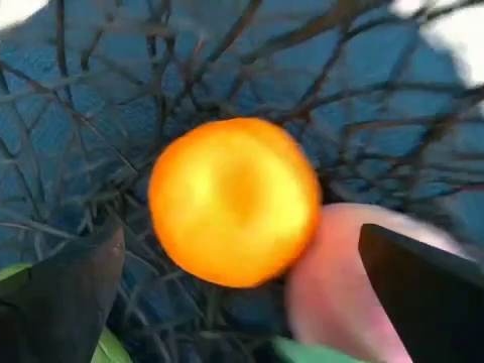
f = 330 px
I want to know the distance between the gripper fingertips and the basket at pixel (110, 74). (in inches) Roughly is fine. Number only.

6

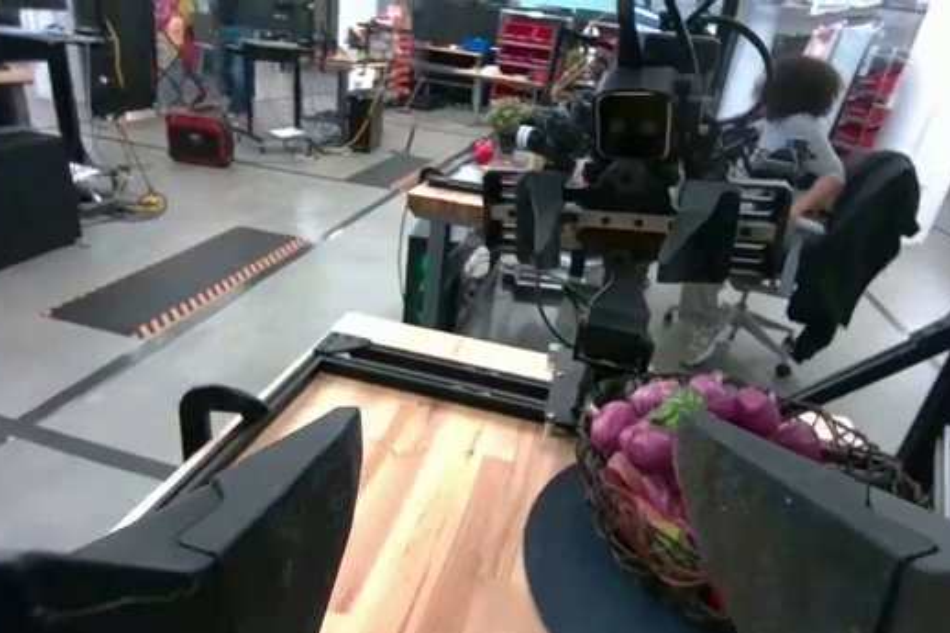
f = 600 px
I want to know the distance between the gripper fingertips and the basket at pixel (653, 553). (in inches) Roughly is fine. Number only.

17

